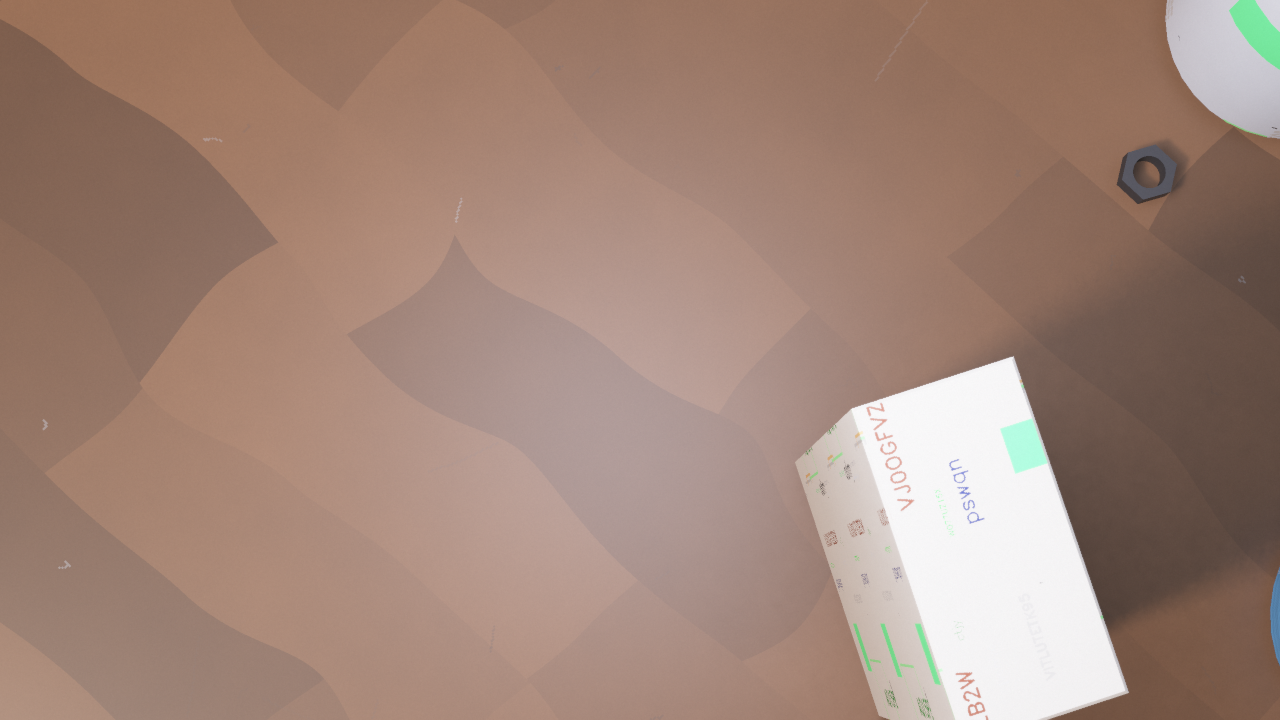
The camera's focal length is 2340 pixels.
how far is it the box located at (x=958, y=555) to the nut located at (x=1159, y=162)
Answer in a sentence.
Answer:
The distance from the box located at (x=958, y=555) to the nut located at (x=1159, y=162) is 24.3 centimetres.
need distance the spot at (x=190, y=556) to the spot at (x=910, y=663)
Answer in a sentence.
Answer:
The direct distance between the spot at (x=190, y=556) and the spot at (x=910, y=663) works out to 25.3 centimetres.
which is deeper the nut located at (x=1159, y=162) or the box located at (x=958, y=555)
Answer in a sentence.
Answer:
Of the nut located at (x=1159, y=162) and the box located at (x=958, y=555), the more distant from the viewpoint is the nut.
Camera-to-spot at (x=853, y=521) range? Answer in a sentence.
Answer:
Relative to the camera, the spot at (x=853, y=521) sits at a depth of 63.5 centimetres.
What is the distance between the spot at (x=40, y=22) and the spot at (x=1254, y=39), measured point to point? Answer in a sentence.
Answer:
The distance from the spot at (x=40, y=22) to the spot at (x=1254, y=39) is 38.3 centimetres.
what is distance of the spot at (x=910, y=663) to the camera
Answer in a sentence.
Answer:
The distance from the camera to the spot at (x=910, y=663) comes out to 60.8 centimetres.
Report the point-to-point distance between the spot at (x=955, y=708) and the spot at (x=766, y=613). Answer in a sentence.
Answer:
Going straight from the spot at (x=955, y=708) to the spot at (x=766, y=613) covers 19.3 centimetres.
